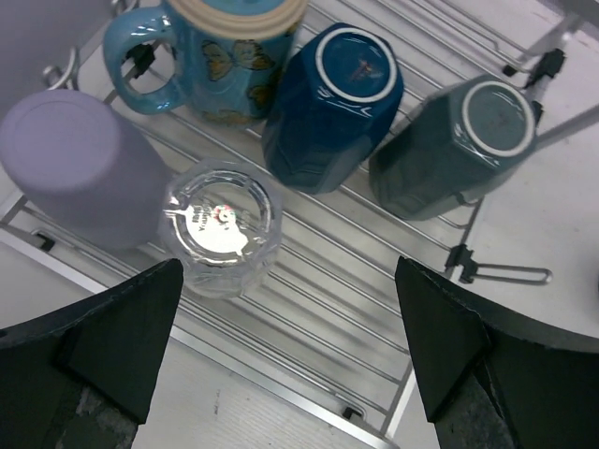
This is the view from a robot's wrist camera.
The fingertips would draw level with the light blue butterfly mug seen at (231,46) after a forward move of 12.4 centimeters.
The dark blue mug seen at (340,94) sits 10.9 centimeters from the gripper's fingertips.
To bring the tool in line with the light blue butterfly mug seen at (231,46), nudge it left.
